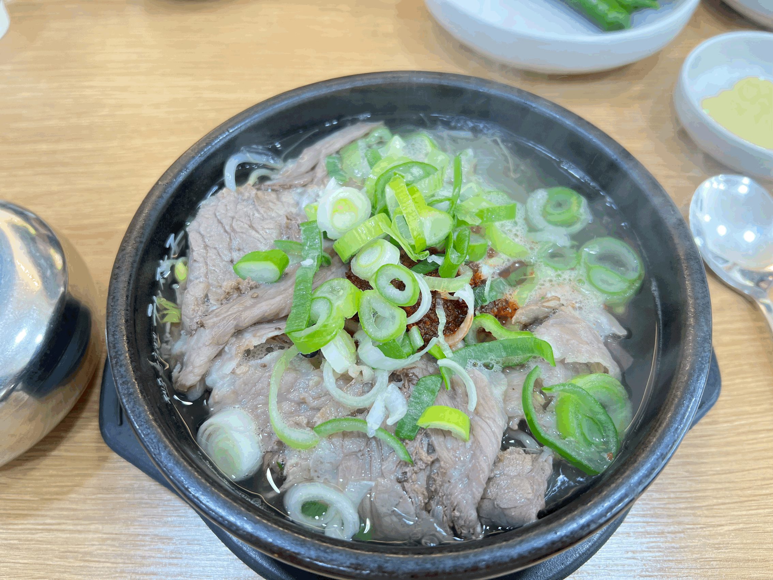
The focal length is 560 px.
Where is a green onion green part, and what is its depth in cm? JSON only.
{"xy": [262, 266], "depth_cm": 17.3}
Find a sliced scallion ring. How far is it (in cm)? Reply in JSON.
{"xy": [274, 408], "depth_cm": 15.7}
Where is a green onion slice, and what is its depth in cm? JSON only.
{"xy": [305, 276], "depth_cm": 16.4}
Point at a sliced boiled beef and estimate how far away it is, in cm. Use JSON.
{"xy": [241, 319], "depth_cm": 16.8}
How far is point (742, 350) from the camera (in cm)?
20.7
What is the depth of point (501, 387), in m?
0.165
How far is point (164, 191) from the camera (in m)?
0.175
